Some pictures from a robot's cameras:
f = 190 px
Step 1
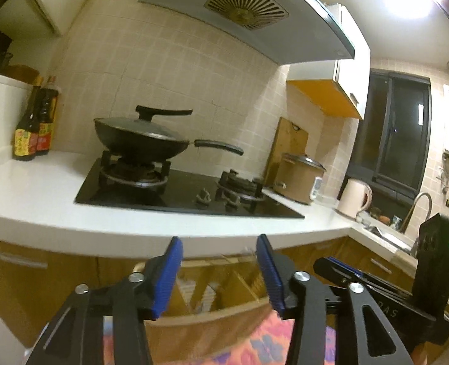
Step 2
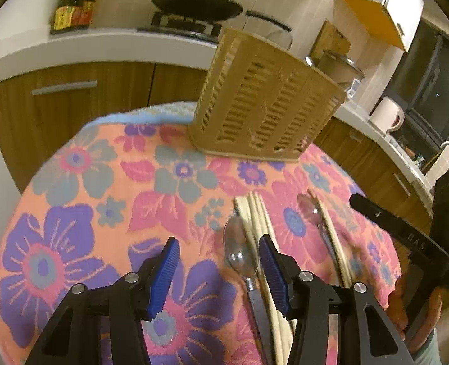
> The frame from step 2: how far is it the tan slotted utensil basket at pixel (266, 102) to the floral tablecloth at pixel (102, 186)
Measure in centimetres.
18.4
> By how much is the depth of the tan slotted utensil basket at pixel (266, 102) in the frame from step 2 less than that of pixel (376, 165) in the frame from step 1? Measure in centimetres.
101.6
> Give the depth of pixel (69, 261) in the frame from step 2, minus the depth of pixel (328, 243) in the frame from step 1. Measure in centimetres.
-64.6
